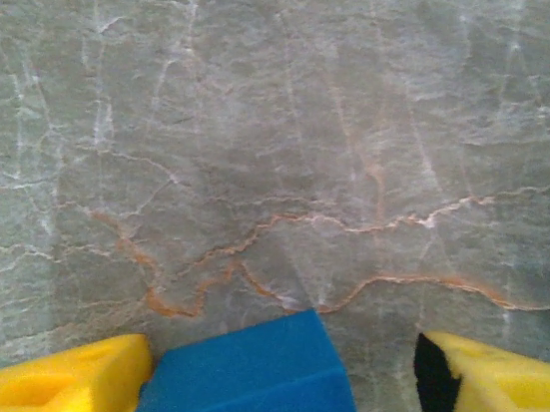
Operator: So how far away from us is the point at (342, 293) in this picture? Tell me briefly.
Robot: Maybe 0.096 metres.
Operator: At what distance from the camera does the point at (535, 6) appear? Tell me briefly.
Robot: About 0.095 metres from the camera.
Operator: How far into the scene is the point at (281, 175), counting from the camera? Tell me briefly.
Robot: Roughly 0.094 metres from the viewpoint.
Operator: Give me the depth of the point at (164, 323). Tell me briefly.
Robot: That's 0.094 metres.
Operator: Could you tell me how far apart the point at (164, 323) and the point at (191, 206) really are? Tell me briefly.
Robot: Close to 0.029 metres.
